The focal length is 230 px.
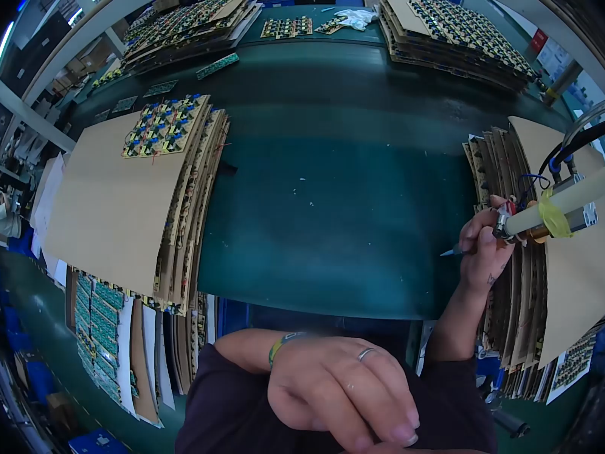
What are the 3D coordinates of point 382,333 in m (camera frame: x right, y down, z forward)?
(0.177, 0.236, 0.455)

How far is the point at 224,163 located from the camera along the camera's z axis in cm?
46.7

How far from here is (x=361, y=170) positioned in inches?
16.88

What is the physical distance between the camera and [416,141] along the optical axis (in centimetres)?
43.4

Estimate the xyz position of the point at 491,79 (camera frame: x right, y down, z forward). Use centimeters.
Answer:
(59.7, -46.7, 43.4)

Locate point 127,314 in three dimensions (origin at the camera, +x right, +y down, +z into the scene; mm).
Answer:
(-494, 248, 482)

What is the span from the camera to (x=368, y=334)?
458mm

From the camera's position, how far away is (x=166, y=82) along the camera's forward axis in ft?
1.882

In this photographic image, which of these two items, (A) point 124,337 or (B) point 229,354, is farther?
(A) point 124,337

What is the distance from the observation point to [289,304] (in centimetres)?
39.7

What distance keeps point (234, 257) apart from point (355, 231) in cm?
22.7

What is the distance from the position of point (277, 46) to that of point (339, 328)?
0.808 m

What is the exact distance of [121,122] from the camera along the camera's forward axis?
768mm

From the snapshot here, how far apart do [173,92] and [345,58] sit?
0.536 meters

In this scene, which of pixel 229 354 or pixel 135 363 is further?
pixel 135 363

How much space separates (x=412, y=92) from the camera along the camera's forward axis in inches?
18.94

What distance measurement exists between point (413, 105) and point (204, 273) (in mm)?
607

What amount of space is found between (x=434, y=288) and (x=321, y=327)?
0.254m

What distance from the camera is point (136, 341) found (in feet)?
1.581

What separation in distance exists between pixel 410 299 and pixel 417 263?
0.217ft
